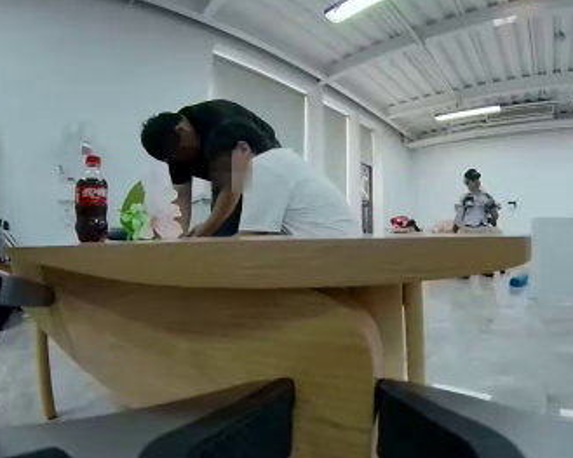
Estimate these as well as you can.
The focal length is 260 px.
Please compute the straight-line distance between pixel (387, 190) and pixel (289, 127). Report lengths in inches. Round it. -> Straight line: 97 in.
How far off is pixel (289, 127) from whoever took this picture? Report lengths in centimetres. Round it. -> I'd say 360 cm.
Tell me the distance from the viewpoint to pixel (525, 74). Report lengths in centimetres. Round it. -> It's roughly 271 cm from the lens.
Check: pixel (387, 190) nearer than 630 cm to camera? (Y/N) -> Y
